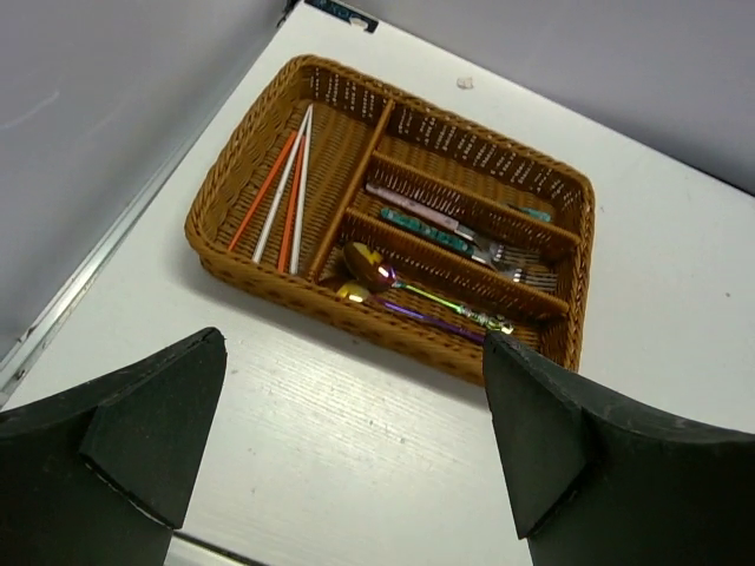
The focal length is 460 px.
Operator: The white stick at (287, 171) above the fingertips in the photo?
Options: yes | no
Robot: yes
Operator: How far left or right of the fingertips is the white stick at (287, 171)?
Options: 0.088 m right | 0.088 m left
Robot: 0.088 m left
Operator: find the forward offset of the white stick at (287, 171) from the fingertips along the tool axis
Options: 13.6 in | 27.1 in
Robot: 13.6 in
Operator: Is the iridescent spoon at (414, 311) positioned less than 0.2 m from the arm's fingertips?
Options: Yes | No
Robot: No
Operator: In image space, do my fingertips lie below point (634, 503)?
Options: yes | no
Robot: no
